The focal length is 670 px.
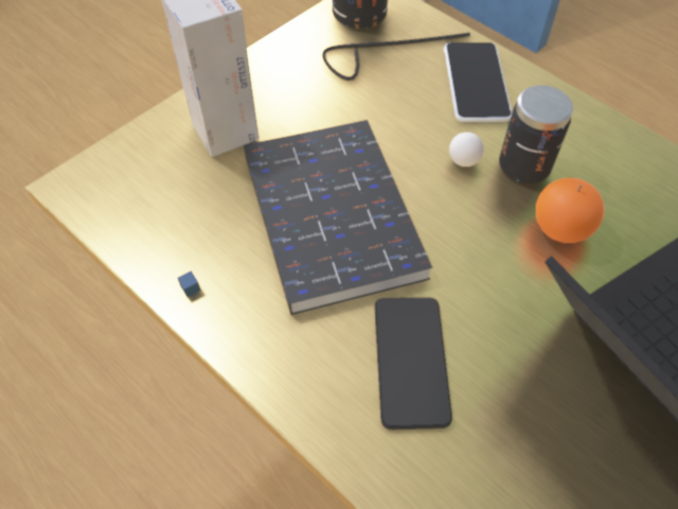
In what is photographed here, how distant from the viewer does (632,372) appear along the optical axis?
2.284 ft

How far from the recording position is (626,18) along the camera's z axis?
2222 millimetres

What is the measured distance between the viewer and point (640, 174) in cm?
85.6

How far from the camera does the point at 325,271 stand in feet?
2.435

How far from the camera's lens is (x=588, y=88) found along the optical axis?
6.657 ft

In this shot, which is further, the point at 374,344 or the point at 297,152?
the point at 297,152

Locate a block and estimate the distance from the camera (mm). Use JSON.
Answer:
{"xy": [189, 283], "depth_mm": 742}

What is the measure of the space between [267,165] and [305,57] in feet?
0.773

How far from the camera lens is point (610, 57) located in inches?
83.05

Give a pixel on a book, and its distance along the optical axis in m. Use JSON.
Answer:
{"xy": [334, 216], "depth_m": 0.785}

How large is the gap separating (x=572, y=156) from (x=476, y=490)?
46.0cm

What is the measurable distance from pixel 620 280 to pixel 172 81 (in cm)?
162.1

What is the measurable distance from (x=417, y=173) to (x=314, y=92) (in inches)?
7.87

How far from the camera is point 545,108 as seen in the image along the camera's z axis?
30.23 inches

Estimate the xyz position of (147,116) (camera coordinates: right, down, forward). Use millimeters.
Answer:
(-257, -186, 911)

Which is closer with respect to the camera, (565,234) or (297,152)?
(565,234)

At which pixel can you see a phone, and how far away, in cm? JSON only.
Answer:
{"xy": [411, 364], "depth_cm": 69.8}

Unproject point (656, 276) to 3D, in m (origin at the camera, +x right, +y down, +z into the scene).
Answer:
(0.361, 0.025, 0.755)

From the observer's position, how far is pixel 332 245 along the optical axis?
0.762 m
